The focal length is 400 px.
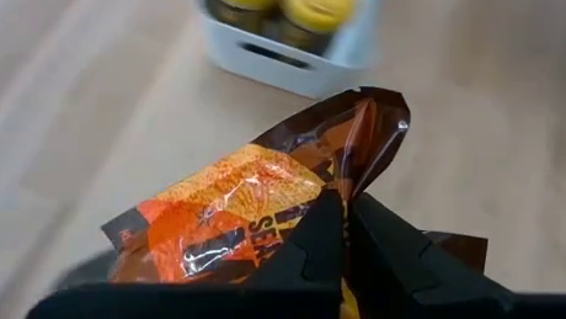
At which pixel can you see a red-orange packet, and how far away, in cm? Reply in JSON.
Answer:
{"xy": [251, 198], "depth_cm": 11.5}

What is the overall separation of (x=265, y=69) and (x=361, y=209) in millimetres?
253

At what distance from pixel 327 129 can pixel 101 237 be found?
250 millimetres

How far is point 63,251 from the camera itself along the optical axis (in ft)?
0.973

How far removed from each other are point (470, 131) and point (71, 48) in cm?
36.9

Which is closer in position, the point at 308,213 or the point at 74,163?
the point at 308,213

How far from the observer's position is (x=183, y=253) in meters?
0.115

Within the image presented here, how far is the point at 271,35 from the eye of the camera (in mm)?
288

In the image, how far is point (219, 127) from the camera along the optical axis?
1.114 feet

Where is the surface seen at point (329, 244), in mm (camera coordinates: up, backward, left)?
(-15, -73, -8)

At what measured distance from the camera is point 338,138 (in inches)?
4.39

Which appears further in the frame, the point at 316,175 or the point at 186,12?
the point at 186,12

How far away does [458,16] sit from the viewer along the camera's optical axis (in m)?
0.414

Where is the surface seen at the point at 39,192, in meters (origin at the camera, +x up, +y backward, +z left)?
(-0.024, -0.303, 0.181)

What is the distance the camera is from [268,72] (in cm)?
32.8

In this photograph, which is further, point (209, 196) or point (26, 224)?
point (26, 224)

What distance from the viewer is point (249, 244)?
110 mm

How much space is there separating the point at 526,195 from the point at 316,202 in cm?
36.0
